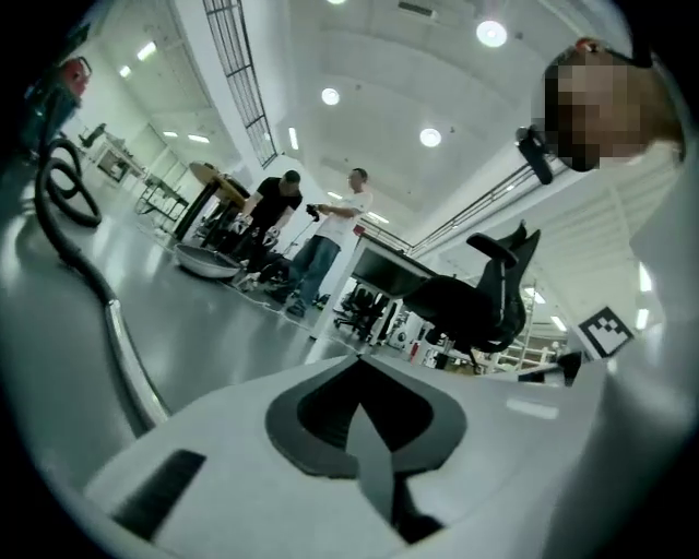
From the viewpoint of this photo, the spot at pixel (409, 346) is 306 cm away.
In camera coordinates, the spot at pixel (326, 250) has a depth of 159 cm.
Going straight from the spot at pixel (315, 282) to the spot at pixel (252, 163) covers 473 cm.
The estimated depth of the spot at pixel (252, 163) from the camera is 377 cm.
